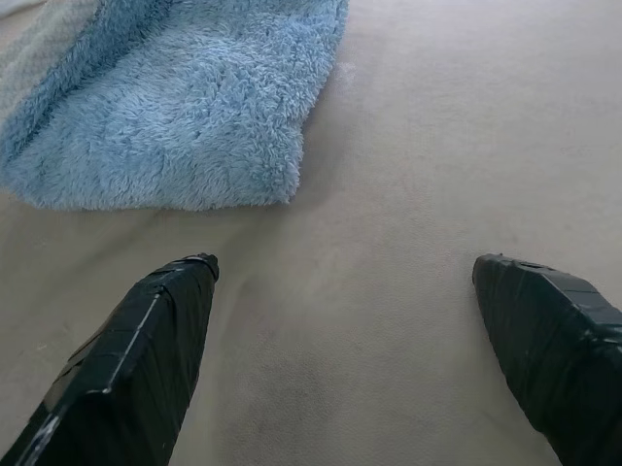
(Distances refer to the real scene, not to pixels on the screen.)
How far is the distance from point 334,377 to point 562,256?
70 millimetres

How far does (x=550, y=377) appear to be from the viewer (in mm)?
68

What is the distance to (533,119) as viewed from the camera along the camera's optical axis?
13.4cm

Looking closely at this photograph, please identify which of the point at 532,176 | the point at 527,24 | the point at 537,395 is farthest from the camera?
the point at 527,24

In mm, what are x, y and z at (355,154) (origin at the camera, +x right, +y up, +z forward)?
(17, 28, 135)

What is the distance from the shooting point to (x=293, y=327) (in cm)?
10.5

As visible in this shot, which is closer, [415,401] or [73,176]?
[415,401]

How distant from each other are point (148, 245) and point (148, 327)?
0.217ft

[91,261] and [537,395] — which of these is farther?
[91,261]

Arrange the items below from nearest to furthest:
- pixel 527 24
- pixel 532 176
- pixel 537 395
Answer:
pixel 537 395 → pixel 532 176 → pixel 527 24

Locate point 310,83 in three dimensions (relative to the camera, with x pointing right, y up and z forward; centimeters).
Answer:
(0.1, 5.4, 13.8)

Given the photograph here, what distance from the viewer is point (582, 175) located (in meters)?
0.12

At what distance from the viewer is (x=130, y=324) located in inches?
2.49

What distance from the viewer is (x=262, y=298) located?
0.364 feet

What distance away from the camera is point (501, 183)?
12.0 cm

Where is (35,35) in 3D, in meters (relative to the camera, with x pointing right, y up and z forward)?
(-0.092, 0.067, 0.127)

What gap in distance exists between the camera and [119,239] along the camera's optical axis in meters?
0.13

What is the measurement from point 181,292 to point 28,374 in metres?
0.07

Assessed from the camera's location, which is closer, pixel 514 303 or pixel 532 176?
pixel 514 303

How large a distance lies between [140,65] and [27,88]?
3.6 centimetres

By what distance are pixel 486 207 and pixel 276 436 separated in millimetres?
87

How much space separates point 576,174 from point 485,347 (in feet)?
0.22

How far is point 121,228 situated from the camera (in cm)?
12.9
